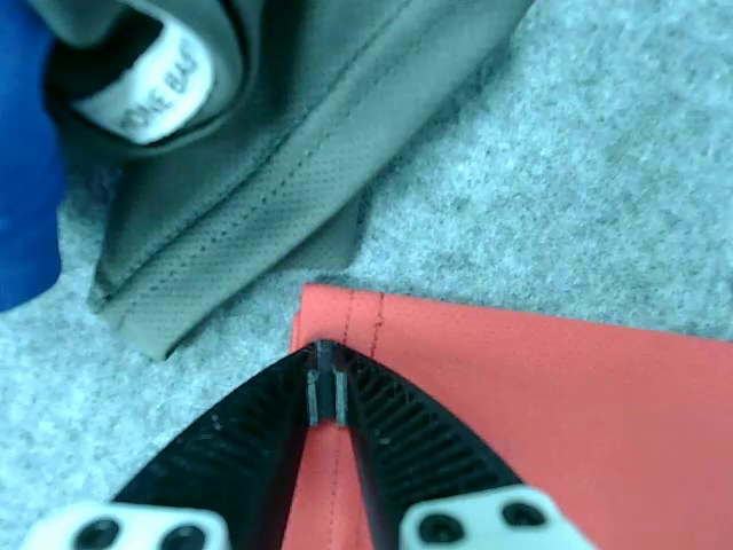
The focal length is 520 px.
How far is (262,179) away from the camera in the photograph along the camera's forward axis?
10.1cm

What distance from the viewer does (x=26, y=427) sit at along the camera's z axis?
12.5 centimetres

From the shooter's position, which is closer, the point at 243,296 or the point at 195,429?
the point at 195,429

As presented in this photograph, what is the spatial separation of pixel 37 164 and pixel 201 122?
2.4 cm

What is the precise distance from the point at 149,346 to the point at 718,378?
132 millimetres

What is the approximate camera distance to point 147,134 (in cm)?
8.2

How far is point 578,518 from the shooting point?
0.13 metres

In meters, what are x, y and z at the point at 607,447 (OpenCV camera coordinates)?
(0.062, 0.044, 0.127)

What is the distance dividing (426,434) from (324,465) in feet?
0.13

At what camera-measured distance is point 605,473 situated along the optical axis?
5.03 inches

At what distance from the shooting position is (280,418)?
100 mm

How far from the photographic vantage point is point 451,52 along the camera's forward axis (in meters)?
0.09

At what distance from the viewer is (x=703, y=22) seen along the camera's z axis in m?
0.12

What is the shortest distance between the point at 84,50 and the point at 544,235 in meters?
0.10

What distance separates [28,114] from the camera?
0.07 meters

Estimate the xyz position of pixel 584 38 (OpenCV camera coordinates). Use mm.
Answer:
(51, -50, 115)

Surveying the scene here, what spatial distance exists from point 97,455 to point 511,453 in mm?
100

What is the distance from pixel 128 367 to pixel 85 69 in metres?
0.07

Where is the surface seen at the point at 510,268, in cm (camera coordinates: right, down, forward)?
(3.7, 0.0, 12.3)

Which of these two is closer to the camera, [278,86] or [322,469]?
[278,86]

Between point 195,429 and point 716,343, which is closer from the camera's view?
point 195,429
